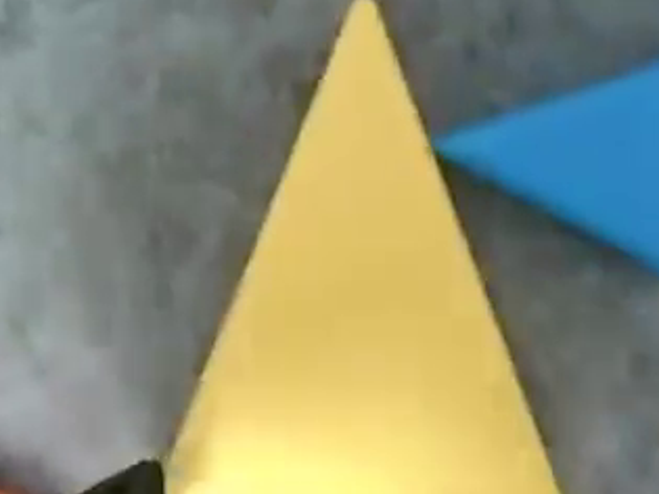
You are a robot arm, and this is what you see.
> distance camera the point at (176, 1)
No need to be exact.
12 cm
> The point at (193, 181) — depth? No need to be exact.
12 cm
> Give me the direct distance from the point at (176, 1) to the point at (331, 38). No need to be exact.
2 cm
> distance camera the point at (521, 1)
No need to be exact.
12 cm
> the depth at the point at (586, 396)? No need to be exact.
13 cm
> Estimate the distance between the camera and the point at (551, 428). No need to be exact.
13 cm
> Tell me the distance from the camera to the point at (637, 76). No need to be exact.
11 cm
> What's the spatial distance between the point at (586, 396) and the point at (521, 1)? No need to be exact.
5 cm
